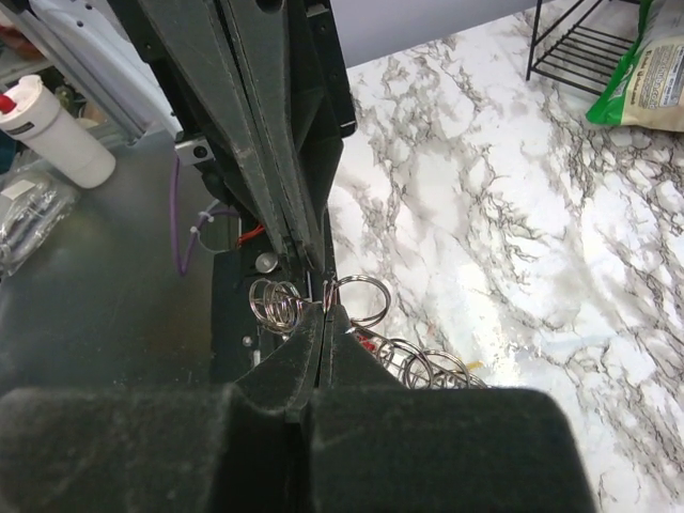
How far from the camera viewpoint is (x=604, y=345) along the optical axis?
384 mm

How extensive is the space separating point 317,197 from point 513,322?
0.330 meters

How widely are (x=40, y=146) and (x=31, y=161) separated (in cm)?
24.8

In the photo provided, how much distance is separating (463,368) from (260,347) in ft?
0.732

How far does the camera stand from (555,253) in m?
0.440

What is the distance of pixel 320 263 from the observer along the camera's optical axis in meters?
0.122

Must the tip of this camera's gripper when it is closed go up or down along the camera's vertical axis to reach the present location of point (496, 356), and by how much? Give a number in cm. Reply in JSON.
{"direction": "down", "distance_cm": 7.5}

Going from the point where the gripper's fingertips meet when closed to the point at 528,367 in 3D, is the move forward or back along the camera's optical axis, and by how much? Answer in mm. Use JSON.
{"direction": "forward", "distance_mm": 244}

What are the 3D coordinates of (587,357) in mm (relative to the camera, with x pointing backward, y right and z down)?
(-384, 224, 91)

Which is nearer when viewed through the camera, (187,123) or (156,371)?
(187,123)

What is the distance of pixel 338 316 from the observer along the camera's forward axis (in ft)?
0.427

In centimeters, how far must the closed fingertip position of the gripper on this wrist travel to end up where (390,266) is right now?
34.3

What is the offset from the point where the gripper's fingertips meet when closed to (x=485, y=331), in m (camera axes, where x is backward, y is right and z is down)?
(-0.272, 0.148, 0.054)

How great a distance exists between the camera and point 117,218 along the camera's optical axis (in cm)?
65.8

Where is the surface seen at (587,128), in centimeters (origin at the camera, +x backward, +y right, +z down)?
(-50.5, 29.5, -15.8)

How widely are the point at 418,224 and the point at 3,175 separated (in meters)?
0.701

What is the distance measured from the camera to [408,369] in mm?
408

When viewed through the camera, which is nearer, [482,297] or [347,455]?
[347,455]

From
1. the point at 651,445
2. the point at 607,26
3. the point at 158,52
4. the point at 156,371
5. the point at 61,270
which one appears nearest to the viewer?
the point at 158,52

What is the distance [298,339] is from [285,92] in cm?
7.1

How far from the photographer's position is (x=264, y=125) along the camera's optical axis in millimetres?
121

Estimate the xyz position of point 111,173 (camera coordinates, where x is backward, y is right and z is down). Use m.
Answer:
(-0.719, -0.403, -0.147)

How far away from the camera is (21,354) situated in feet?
1.882

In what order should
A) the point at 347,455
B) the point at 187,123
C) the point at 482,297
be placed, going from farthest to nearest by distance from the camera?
the point at 482,297 → the point at 187,123 → the point at 347,455

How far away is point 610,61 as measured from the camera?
1.769ft

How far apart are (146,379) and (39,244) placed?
0.343 metres

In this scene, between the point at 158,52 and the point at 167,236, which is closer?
the point at 158,52
